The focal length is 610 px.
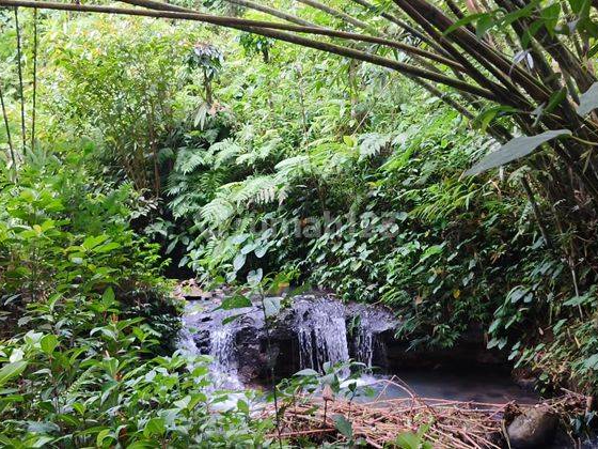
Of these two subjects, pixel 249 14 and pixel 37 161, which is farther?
pixel 249 14

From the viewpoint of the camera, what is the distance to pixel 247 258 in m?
6.42

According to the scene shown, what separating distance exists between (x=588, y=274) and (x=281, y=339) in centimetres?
236

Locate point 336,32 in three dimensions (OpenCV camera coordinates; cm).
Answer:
(8, -42, 135)

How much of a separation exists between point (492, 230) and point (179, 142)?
478cm

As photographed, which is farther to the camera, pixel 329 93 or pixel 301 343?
pixel 329 93

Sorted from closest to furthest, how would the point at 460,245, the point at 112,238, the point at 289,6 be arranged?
the point at 112,238, the point at 460,245, the point at 289,6

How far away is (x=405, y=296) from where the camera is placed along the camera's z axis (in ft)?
15.7

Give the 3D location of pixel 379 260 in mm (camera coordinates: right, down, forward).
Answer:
(689, 306, 5252)

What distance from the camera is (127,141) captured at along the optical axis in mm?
7586

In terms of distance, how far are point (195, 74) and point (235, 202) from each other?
7.63 ft

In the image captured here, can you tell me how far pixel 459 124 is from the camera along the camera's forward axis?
154 inches

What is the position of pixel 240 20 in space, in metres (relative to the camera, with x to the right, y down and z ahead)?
(-0.12, -0.41, 1.24)

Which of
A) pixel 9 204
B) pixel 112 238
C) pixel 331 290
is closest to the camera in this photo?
pixel 9 204

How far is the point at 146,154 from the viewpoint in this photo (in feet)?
25.3

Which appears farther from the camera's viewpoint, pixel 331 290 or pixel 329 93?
pixel 329 93

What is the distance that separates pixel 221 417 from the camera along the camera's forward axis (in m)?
2.02

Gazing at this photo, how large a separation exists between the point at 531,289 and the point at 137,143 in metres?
5.21

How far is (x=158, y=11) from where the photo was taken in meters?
1.23

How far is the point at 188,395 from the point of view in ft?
5.99

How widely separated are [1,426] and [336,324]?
11.9 ft

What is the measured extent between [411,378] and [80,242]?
104 inches

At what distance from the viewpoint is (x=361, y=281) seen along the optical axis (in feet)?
17.2
